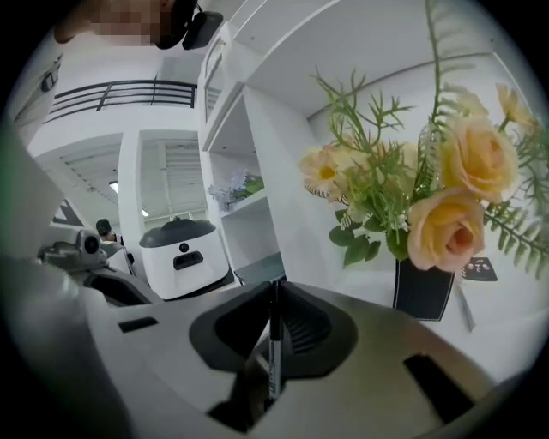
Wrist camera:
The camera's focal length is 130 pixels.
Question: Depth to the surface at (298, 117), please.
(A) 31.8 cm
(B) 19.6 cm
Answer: (A) 31.8 cm

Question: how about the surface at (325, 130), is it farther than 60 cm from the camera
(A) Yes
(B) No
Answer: (B) No

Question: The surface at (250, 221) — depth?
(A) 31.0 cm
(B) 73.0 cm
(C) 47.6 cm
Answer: (C) 47.6 cm

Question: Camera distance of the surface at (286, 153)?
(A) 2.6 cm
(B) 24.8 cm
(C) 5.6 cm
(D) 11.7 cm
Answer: (B) 24.8 cm

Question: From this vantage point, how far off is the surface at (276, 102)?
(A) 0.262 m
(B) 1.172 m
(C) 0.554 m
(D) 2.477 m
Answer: (A) 0.262 m

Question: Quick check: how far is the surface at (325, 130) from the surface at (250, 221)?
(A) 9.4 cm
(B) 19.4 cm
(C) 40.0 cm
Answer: (C) 40.0 cm

